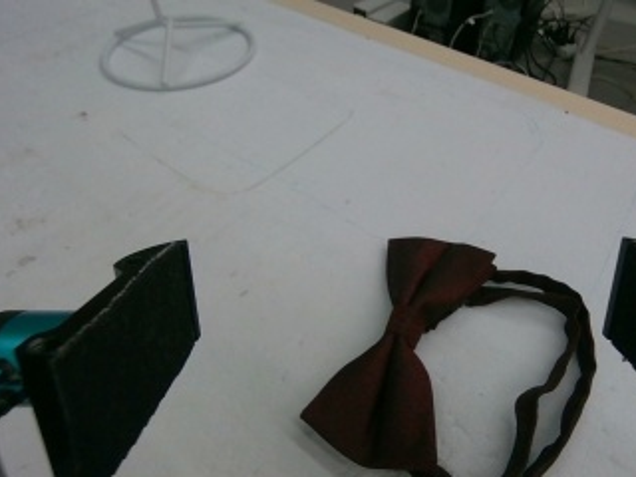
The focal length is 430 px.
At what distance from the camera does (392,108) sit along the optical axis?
33.9 centimetres

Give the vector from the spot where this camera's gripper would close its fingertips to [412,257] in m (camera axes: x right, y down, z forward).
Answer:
(0.032, 0.004, 0.114)

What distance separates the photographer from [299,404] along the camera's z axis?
19.3 centimetres

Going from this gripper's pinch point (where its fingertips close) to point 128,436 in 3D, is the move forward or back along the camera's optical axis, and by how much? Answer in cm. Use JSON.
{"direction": "back", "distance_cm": 4.2}

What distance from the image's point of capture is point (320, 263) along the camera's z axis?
0.799 feet

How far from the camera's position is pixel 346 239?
0.253 meters

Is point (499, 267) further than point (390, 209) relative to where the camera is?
No

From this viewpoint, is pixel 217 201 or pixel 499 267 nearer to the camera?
pixel 499 267

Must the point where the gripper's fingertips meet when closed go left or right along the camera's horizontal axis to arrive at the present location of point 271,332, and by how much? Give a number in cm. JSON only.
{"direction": "left", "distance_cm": 4.1}

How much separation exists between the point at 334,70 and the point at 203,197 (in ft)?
0.588

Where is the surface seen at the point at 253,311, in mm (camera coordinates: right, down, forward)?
(-33, 37, 226)

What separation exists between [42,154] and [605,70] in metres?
1.901

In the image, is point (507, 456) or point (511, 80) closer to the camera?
point (507, 456)

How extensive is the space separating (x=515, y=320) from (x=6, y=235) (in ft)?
0.961

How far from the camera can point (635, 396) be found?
183 millimetres

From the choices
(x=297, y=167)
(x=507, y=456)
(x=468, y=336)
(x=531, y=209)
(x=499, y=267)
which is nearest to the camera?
(x=507, y=456)

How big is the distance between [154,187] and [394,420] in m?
0.212

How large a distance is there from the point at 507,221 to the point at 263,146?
0.574 feet

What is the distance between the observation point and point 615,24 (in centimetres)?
182.4

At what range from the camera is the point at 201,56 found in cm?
40.7

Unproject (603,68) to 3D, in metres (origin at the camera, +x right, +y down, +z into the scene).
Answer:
(1.106, -0.661, 1.579)

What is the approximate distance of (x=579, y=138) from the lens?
0.998ft

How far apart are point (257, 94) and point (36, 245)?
19.3 cm

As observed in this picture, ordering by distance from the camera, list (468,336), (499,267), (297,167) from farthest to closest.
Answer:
(297,167) > (499,267) > (468,336)

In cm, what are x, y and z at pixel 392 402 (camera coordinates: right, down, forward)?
(3.0, 6.6, 17.2)

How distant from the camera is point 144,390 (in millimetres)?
74

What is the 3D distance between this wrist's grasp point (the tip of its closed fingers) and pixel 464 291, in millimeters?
111
